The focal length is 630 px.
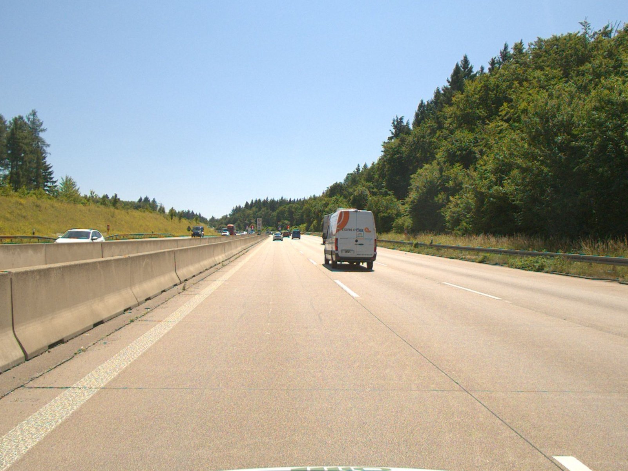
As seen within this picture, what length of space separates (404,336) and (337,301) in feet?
17.2

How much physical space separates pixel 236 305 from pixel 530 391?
8755 mm

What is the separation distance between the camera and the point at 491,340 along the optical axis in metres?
10.0

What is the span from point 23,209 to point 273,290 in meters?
68.9

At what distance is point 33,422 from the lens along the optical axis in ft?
17.6

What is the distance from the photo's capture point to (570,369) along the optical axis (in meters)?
7.82

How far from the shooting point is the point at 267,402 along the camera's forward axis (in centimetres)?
604

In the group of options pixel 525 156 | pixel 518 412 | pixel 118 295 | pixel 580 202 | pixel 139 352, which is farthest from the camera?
pixel 525 156

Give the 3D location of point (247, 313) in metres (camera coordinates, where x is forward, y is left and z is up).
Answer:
(13.06, 1.36, -1.52)

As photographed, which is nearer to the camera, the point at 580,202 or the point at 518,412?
the point at 518,412

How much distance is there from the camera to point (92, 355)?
8258 mm

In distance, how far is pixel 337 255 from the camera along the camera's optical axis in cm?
2796

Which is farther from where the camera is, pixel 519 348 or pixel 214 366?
pixel 519 348

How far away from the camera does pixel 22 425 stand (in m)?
5.14

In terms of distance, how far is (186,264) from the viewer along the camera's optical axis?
21405 millimetres

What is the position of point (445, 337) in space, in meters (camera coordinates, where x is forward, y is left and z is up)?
(10.21, -2.11, -1.56)

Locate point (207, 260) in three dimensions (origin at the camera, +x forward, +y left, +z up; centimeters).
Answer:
(2805, 470, -108)

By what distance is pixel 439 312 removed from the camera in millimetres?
13716

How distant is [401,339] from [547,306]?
6604mm

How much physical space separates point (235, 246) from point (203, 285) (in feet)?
91.2

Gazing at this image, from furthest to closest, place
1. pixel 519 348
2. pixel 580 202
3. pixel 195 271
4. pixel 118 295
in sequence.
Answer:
pixel 580 202 → pixel 195 271 → pixel 118 295 → pixel 519 348

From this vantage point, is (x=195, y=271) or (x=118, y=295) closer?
(x=118, y=295)

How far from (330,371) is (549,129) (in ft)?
108
